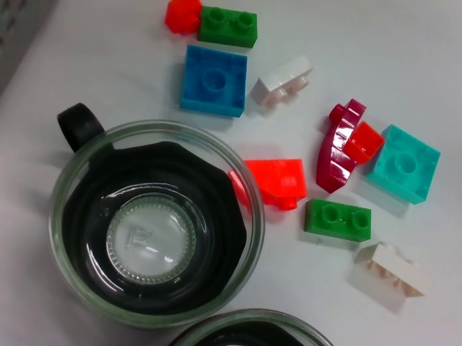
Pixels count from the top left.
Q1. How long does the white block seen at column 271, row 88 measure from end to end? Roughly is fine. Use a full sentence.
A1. The longest visible dimension of the white block seen at column 271, row 88 is 3 cm.

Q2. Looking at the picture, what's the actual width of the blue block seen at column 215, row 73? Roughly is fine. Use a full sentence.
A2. The estimated width of the blue block seen at column 215, row 73 is 3 cm.

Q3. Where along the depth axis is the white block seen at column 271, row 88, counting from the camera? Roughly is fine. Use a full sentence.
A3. The white block seen at column 271, row 88 is at a depth of 23 cm.

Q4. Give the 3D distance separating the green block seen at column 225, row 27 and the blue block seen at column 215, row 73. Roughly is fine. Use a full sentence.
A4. Measured in 3D, the distance from the green block seen at column 225, row 27 to the blue block seen at column 215, row 73 is 3 cm.

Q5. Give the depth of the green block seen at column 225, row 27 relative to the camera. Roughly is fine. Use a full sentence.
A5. Measured from the camera, the green block seen at column 225, row 27 is 24 cm away.

